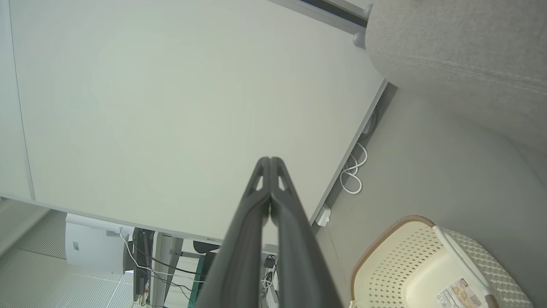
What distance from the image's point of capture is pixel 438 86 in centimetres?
24.1

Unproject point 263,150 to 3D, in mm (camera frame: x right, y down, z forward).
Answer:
(-33, -7, 791)

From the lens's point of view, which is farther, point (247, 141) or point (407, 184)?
point (247, 141)

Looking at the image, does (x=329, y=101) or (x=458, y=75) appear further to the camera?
(x=329, y=101)

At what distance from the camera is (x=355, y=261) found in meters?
0.73

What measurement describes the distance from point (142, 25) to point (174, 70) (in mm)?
141

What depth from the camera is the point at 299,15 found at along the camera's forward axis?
23.78 inches

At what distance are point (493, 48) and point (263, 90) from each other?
0.59 metres

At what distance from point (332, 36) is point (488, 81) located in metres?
0.55

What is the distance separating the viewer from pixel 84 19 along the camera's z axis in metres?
0.56

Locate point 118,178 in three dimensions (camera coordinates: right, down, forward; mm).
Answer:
(-599, 103, 802)

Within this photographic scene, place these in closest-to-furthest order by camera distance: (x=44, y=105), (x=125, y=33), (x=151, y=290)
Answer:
1. (x=125, y=33)
2. (x=44, y=105)
3. (x=151, y=290)

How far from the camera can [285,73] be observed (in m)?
0.68

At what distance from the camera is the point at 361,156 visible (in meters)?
0.85

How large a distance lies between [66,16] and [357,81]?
0.89m

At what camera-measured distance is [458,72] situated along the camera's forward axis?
19.7 centimetres

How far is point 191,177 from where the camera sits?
0.82 m

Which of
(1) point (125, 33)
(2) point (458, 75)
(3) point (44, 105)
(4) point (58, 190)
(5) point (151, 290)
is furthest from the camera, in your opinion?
(5) point (151, 290)

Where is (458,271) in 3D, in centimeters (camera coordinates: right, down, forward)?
(39.0, 25.1, 41.6)

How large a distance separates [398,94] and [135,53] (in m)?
0.87

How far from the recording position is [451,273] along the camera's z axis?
42.8cm

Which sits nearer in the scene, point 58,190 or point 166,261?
point 58,190

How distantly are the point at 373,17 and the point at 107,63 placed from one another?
0.73 meters
